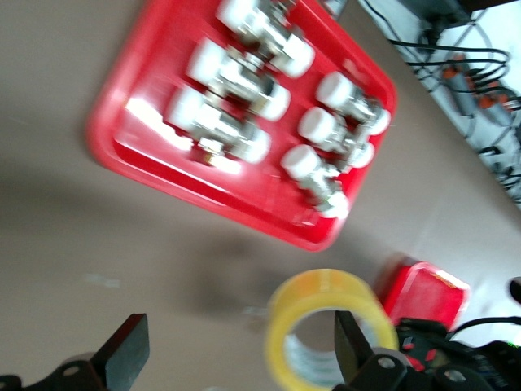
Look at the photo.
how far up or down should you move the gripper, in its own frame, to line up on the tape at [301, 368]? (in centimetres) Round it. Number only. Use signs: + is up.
-10
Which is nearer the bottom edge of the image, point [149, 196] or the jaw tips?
the jaw tips
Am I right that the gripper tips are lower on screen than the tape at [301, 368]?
no
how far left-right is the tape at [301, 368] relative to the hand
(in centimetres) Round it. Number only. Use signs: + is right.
5
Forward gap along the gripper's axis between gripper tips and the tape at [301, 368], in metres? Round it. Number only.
0.11
